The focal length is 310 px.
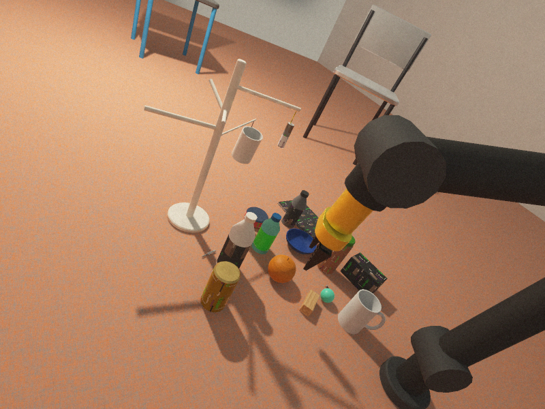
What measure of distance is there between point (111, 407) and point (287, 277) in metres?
0.499

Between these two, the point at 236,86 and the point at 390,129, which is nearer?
the point at 390,129

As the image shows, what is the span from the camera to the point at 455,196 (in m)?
2.433

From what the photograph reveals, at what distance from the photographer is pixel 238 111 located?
76.24 inches

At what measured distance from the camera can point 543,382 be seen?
1069mm

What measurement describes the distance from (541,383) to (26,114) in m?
2.011

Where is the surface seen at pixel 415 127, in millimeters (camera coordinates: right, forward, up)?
(204, 438, 111)

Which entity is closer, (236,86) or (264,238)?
(236,86)

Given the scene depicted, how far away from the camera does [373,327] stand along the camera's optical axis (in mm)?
886

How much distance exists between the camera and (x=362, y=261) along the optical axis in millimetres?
1059

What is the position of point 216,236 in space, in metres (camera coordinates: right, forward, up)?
(-0.177, 0.974, -0.101)

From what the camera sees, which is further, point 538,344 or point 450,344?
point 538,344

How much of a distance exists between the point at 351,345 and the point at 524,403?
611 millimetres

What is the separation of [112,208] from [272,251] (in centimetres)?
50.4

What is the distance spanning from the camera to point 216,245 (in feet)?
3.088

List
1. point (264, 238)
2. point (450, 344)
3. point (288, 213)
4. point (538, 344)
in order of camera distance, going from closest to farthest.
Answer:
1. point (450, 344)
2. point (264, 238)
3. point (288, 213)
4. point (538, 344)

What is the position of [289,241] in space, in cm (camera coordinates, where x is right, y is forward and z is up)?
(6.2, 109.7, -13.3)

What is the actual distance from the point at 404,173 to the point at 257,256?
25.70 inches

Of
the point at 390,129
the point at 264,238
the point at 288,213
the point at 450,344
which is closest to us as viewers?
the point at 390,129

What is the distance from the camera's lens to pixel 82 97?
1300 millimetres

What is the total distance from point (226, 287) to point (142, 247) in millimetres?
283

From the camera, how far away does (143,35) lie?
1.901 meters

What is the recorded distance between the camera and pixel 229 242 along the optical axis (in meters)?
0.808
